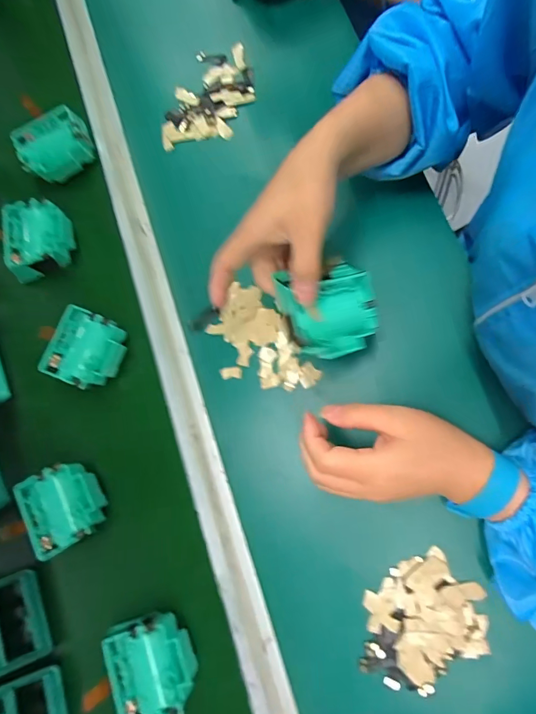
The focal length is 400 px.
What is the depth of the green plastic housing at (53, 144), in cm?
46.1
